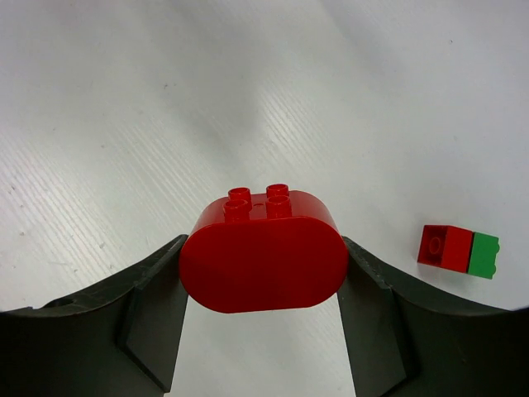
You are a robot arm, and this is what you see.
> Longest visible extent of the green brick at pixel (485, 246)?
0.030 m
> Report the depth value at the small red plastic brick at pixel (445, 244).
0.231 m
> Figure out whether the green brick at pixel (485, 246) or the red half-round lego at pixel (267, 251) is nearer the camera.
the red half-round lego
